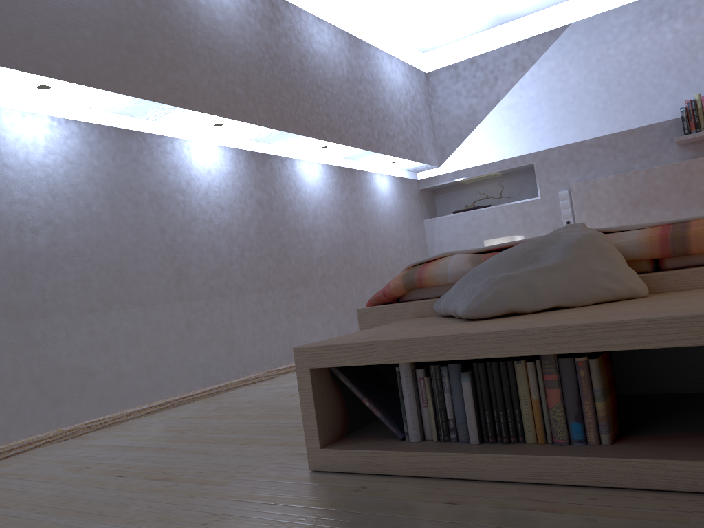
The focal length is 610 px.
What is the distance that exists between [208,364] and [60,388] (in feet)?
2.56

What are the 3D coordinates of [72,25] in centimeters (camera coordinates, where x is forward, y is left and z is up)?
(241, 110, 94)

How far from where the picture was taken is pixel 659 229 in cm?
178

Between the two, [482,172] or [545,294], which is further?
[482,172]

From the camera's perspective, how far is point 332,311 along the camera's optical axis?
4.00 m

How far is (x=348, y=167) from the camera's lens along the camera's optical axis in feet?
14.5

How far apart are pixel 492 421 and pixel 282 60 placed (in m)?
2.79

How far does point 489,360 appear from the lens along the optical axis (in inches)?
53.0

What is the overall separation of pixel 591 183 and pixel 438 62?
1699 millimetres

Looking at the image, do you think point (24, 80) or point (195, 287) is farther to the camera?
point (195, 287)

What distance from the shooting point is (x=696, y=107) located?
160 inches

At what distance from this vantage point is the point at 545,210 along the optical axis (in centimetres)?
478

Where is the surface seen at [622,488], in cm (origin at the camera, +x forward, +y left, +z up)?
(111, -49, -41)

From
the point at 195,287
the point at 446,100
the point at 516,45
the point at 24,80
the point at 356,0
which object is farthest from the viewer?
the point at 446,100

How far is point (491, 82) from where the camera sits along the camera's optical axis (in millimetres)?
4976

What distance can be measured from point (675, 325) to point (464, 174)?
165 inches

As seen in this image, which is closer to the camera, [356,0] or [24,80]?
[24,80]

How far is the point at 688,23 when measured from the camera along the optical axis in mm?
4208

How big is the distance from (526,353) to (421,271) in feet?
3.14

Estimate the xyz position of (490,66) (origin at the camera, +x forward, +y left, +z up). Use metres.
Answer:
(4.98, -1.13, 1.61)

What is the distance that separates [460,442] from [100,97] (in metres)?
2.09

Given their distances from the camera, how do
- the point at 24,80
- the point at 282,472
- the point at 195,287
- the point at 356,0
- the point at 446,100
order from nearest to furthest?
the point at 282,472 → the point at 24,80 → the point at 195,287 → the point at 356,0 → the point at 446,100

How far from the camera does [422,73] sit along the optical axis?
17.1ft
